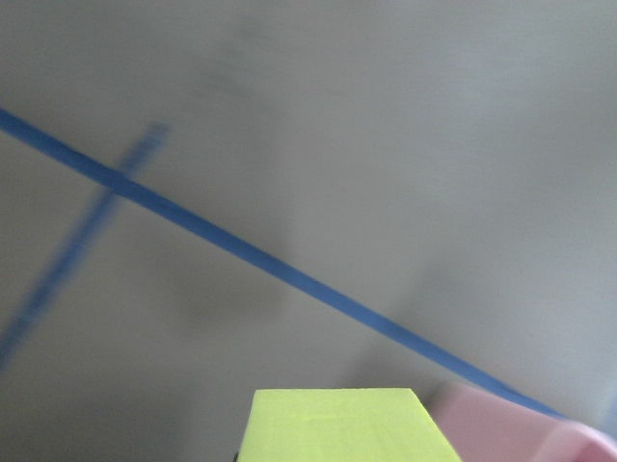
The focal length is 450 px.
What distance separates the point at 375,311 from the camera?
30.5 cm

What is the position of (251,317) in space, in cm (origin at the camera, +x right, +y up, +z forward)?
(-3.6, -5.3, 28.3)

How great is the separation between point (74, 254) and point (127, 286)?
1.37 inches

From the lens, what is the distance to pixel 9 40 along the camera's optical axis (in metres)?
0.251

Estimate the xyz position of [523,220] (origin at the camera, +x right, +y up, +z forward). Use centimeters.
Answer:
(15.9, 0.9, 32.9)

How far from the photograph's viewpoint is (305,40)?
30.2cm

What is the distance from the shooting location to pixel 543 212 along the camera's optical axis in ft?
1.092

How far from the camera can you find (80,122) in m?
0.263

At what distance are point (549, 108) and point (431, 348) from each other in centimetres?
20.1

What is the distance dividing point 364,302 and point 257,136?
5.22 inches

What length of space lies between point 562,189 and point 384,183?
0.139 metres

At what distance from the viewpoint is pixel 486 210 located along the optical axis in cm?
32.5

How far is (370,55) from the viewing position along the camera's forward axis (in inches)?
12.29

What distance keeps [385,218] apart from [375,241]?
0.018 m

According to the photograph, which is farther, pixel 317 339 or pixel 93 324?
pixel 317 339

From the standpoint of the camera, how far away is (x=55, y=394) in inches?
10.10

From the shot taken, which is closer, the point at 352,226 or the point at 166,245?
the point at 166,245

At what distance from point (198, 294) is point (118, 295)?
4.7 cm

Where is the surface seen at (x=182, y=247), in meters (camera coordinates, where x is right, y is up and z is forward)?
(-0.078, -0.009, 0.276)

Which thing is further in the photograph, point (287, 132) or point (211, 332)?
point (287, 132)

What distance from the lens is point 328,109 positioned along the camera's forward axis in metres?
0.307
